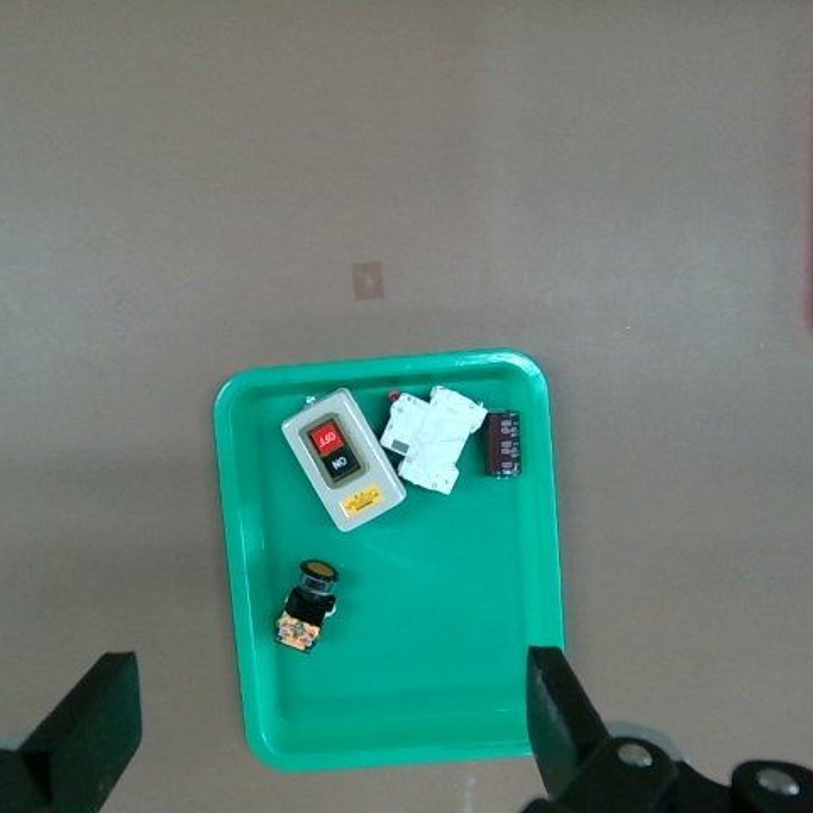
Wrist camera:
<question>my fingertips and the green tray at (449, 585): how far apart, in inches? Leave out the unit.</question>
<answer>15.7</answer>
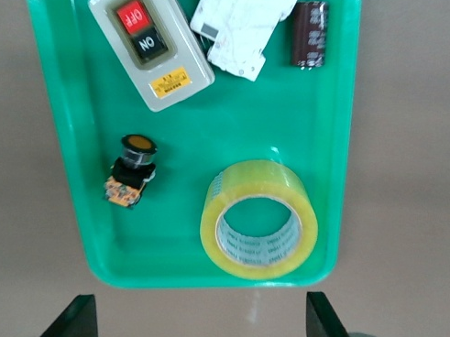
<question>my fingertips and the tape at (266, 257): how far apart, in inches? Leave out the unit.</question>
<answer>8.1</answer>
